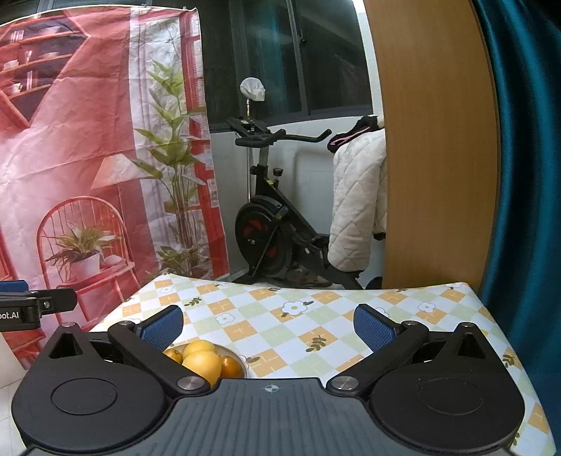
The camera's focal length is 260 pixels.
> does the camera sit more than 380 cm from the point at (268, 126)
Nope.
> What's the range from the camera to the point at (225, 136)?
161.9 cm.
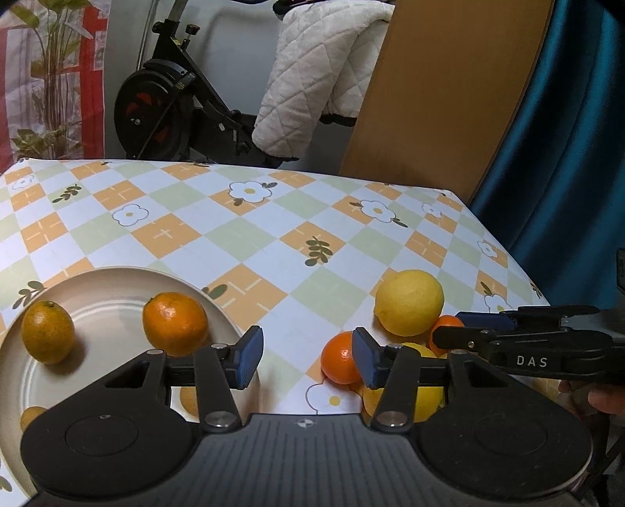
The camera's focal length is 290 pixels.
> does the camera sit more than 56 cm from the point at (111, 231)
Nope.
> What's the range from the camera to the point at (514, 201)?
50.3 cm.
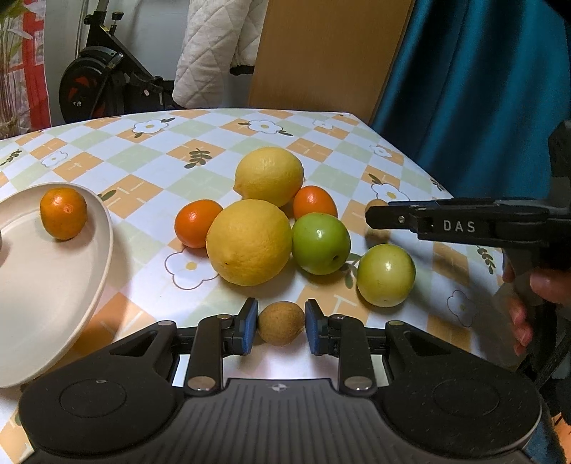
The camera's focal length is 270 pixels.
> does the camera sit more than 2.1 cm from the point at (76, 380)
Yep.
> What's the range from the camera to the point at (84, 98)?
84.8 cm.
